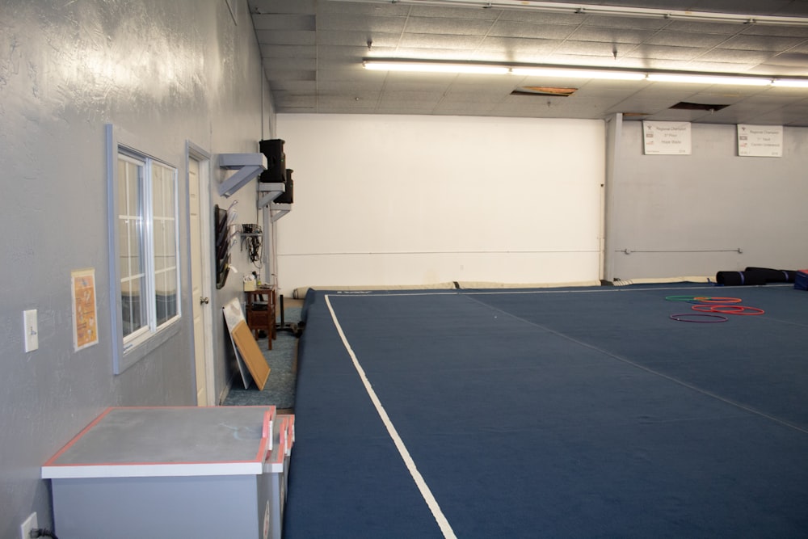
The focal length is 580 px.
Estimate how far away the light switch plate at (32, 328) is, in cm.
170.1
